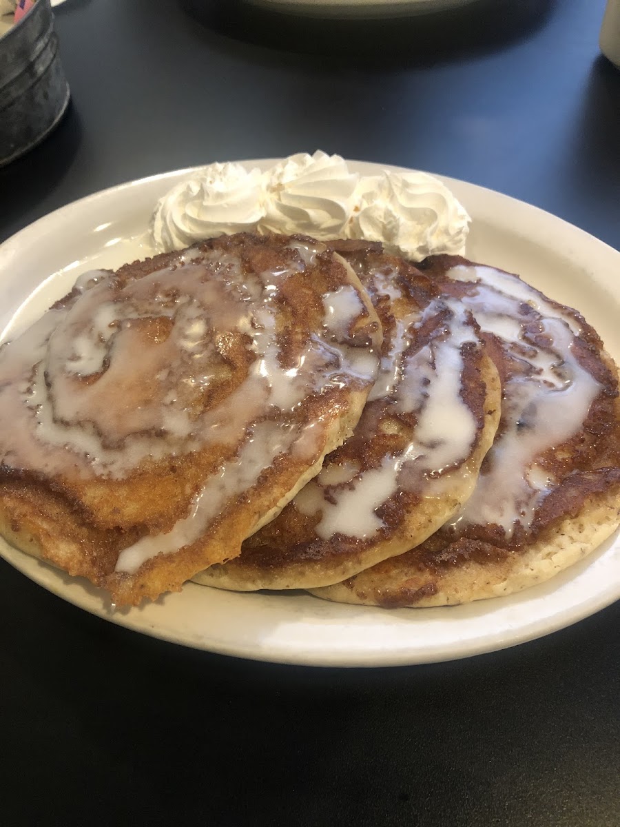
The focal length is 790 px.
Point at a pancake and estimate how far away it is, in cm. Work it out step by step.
Pixel: (387, 442)
Edge pixels: (307, 586), (461, 306)
Size in the image = √((461 − 307)² + (586 − 306)²) = 320 px
Actual size ≈ 12.5 cm
Depth = focal length × actual size / size in the image = 790 × 12.5 / 320 = 30.9 cm
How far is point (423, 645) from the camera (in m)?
0.278
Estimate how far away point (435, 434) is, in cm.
31.3
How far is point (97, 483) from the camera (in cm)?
30.5
